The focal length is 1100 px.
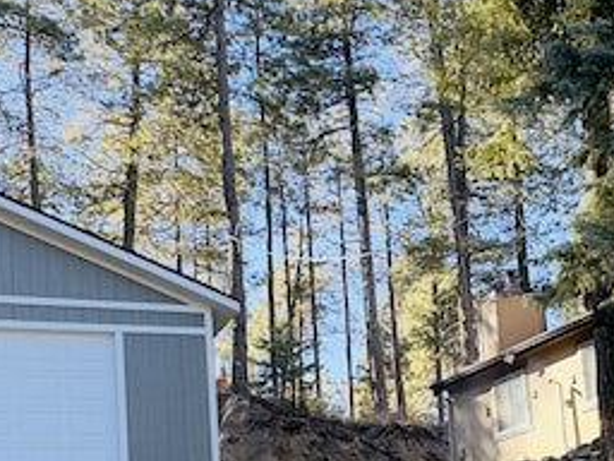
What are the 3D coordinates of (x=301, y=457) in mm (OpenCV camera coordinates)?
(-122, 4470, 21690)

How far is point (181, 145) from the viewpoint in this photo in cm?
2430

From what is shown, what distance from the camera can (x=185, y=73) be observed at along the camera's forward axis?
2223 cm

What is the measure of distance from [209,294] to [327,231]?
18431 mm

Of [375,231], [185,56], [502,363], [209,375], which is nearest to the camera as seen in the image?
[209,375]

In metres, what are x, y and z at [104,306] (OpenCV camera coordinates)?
(-2.29, 0.85, 12.42)

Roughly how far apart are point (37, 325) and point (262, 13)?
12581mm

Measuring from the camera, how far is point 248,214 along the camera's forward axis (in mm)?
28785

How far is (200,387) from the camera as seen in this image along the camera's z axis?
504 inches

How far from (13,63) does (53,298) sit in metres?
12.2

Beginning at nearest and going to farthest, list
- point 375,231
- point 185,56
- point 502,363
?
point 502,363 < point 185,56 < point 375,231

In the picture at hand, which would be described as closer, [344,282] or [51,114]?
[51,114]

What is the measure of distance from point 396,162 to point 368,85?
1.85m

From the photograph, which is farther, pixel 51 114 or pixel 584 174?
pixel 51 114

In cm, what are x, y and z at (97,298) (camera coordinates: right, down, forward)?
(-237, 77, 1240)

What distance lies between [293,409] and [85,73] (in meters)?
8.55

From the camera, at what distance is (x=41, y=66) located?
76.8ft

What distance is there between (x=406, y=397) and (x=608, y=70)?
24.3m

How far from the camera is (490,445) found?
19.5 m

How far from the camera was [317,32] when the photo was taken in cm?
2482

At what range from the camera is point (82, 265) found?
12431 mm

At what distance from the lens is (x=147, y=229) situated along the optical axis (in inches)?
1039

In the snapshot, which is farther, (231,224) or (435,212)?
(435,212)
